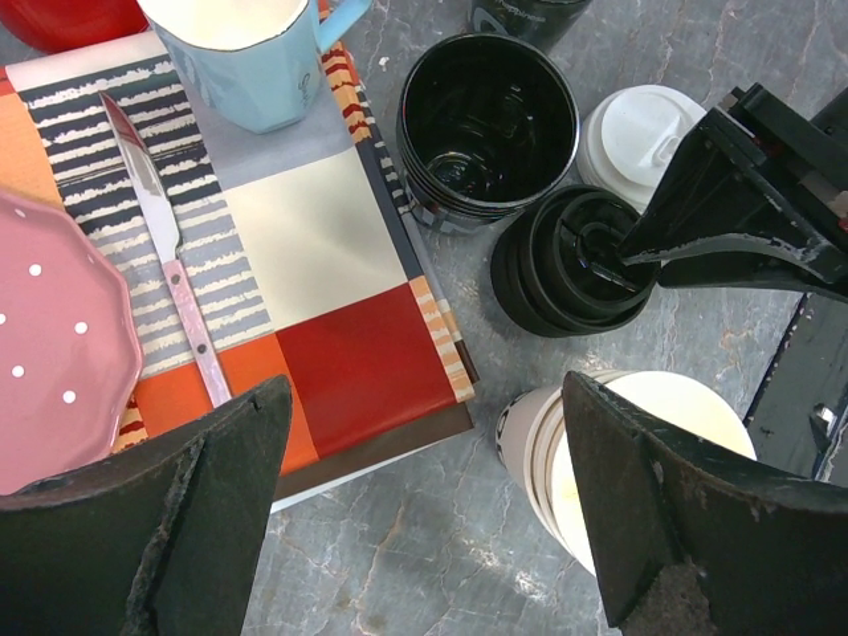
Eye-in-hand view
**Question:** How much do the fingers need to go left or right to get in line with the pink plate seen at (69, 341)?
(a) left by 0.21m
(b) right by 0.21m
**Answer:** (a)

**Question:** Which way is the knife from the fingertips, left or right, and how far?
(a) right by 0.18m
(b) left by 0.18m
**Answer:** (b)

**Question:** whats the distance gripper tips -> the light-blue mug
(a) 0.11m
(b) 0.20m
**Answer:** (b)

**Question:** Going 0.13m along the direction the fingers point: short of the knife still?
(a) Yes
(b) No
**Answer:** (a)

